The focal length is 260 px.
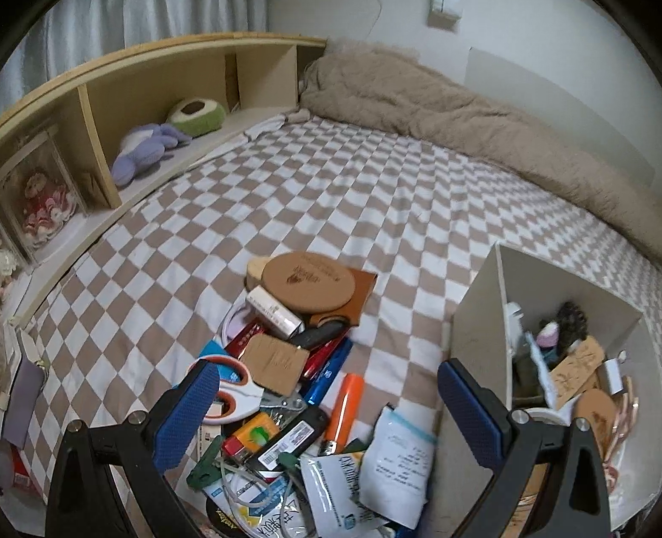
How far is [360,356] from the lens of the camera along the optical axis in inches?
9.74

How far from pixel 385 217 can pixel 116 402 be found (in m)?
0.44

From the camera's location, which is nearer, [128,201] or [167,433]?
[167,433]

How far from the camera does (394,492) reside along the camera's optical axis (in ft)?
0.42

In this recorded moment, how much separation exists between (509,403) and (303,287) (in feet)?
0.67

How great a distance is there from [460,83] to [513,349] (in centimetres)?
105.7

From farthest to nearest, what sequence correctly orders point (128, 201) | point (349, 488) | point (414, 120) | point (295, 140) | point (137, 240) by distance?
point (414, 120)
point (295, 140)
point (128, 201)
point (137, 240)
point (349, 488)

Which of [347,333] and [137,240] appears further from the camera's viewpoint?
[137,240]

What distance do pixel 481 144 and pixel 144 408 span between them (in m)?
0.96

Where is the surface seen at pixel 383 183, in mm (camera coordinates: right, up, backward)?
(102, 168, -483)

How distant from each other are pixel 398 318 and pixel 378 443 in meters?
0.15

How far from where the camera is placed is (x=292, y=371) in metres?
0.20

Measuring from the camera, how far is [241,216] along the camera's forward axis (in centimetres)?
37.5

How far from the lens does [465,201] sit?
0.47 metres

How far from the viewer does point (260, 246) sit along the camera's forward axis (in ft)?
1.10

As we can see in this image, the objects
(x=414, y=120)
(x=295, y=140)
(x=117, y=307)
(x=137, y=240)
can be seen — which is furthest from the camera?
(x=414, y=120)

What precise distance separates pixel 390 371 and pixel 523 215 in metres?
0.49

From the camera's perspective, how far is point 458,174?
0.56m

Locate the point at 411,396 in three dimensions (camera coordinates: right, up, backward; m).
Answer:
(0.077, -0.120, -0.218)

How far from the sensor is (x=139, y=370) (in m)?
0.19

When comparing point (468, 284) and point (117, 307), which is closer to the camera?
point (117, 307)

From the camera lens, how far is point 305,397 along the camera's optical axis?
0.672 feet

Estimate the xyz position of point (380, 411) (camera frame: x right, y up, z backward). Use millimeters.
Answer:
(45, -128, -207)
